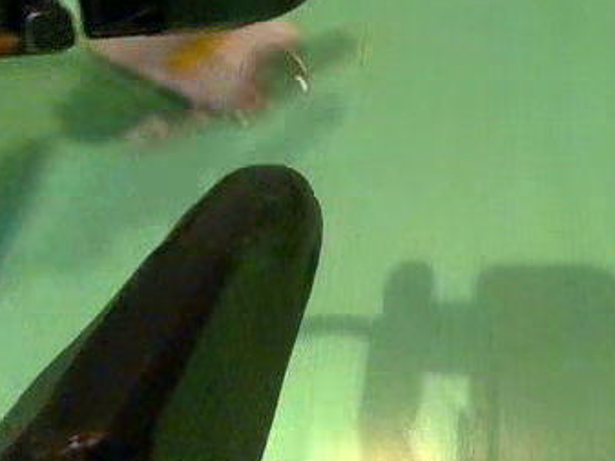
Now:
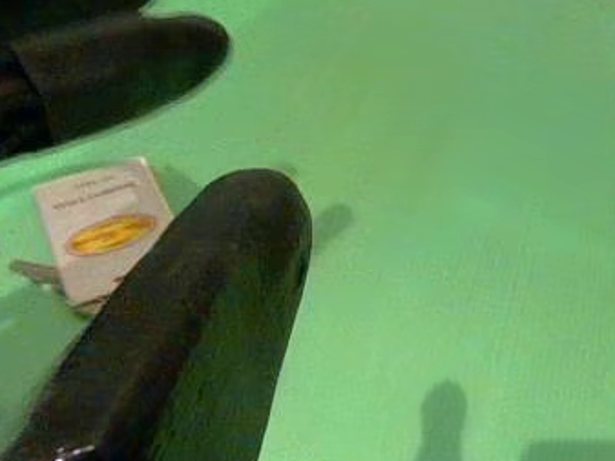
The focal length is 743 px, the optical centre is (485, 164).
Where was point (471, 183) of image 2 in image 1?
out of view
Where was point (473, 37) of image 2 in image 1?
out of view
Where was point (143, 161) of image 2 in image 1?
hidden
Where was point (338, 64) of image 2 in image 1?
out of view
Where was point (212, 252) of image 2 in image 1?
on the gripper
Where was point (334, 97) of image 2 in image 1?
out of view
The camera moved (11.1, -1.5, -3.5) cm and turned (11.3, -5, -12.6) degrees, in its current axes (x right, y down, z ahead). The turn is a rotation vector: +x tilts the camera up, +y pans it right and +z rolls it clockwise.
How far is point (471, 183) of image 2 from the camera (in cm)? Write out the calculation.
In image 1: out of view, so can't triangulate
Estimated depth ≈ 38.5 cm
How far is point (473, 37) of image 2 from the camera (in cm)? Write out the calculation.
In image 1: out of view, so can't triangulate
Estimated depth ≈ 48.0 cm
